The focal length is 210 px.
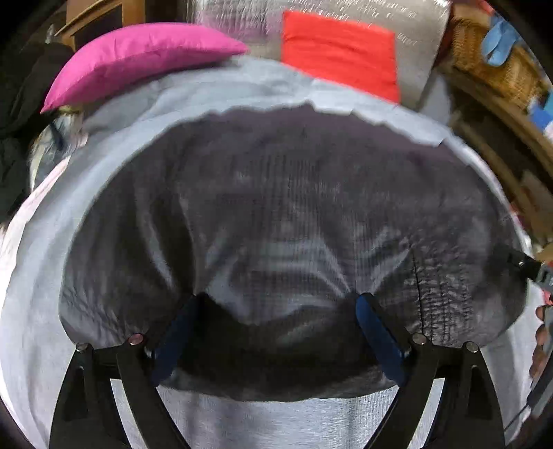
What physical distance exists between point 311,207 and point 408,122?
1.380ft

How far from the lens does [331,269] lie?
11.6cm

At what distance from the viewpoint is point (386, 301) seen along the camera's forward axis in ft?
0.347

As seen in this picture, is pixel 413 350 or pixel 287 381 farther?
pixel 287 381

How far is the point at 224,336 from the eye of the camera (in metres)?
0.097

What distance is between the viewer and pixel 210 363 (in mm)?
89

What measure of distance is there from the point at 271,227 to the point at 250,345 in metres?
0.067

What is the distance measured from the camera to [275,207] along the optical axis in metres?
0.131

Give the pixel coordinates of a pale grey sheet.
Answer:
(45, 276)

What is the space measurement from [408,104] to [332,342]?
96.3 cm

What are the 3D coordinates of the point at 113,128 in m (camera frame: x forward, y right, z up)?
(0.269, -0.302, 0.200)

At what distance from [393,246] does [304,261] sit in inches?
2.37

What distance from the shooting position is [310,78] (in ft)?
1.255

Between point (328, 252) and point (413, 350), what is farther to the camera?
point (328, 252)

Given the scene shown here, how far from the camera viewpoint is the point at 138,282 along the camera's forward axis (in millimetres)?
102

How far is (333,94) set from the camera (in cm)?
36.8

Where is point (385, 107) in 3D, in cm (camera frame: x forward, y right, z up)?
(38.4, 26.0, 30.3)

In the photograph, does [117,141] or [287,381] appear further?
[117,141]
